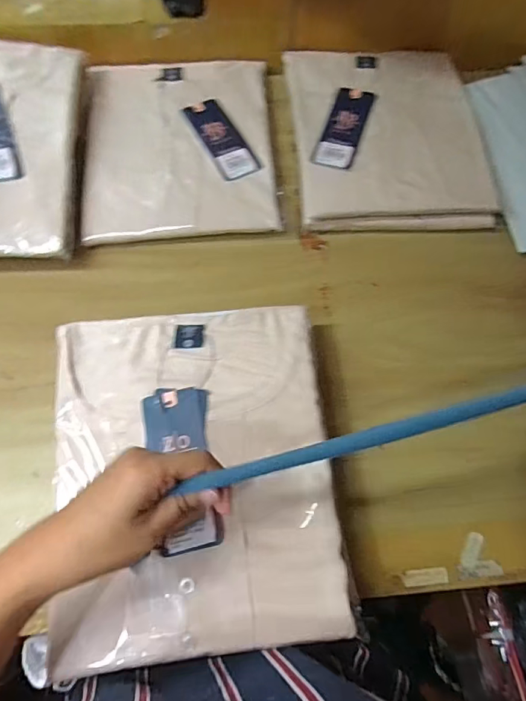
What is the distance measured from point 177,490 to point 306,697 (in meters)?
0.126

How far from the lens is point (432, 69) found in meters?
0.567

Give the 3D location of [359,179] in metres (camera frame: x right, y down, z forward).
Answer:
(0.102, -0.181, 0.496)

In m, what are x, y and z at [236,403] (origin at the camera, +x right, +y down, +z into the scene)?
(-0.021, 0.043, 0.373)

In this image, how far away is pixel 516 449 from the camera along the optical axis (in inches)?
16.96

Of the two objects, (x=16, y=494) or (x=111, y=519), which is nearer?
(x=111, y=519)

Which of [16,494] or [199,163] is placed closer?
[16,494]

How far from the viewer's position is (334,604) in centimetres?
31.8

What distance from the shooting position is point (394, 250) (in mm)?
498

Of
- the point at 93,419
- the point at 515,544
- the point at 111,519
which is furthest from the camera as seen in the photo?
the point at 515,544

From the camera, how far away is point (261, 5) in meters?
0.548

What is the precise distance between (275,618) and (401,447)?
0.188 m

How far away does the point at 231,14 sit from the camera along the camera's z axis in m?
0.552

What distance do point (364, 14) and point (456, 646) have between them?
1.261 m

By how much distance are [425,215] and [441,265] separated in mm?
54

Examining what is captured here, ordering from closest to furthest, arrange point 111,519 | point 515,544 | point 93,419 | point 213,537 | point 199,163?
point 111,519 → point 213,537 → point 93,419 → point 515,544 → point 199,163

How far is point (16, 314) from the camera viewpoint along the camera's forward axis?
46.1 centimetres

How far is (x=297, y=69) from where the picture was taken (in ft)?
1.806

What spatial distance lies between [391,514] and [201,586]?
0.180m

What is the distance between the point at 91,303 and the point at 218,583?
29.5 cm

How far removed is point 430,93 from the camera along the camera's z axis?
54.5cm

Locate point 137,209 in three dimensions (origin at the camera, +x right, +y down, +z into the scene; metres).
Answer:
(-0.133, -0.149, 0.496)
